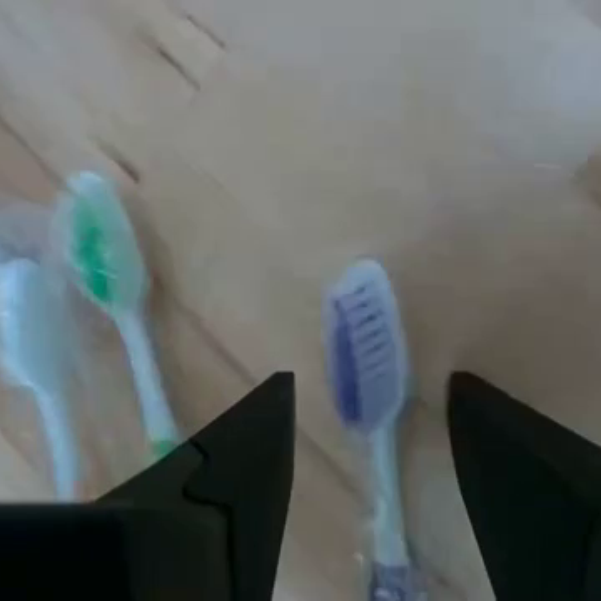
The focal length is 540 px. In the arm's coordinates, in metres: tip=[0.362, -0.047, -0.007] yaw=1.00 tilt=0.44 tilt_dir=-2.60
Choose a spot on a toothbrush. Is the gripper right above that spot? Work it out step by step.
Toothbrush: pixel (366, 339)
Where the gripper would land: (373, 396)
Offset right in the picture ~ -0.001 m
Offset up in the picture ~ 0.012 m
Picture right, in the arm's axes = (cos(yaw), sin(yaw)) = (cos(1.00), sin(1.00)) = (0.540, 0.841)
Picture up, in the arm's axes = (-sin(yaw), cos(yaw)) = (-0.841, 0.540)
Move = offset right * picture right + offset up * picture up = -0.001 * (0.540, 0.841) + 0.012 * (-0.841, 0.540) = (-0.011, 0.006) m
Goal = tip + move = (0.362, -0.047) + (-0.011, 0.006) = (0.351, -0.041) m
Length of the move = sqrt((-0.011)**2 + 0.006**2) = 0.013 m
Lined up (within 0.02 m)? 0.013 < 0.02, so yes
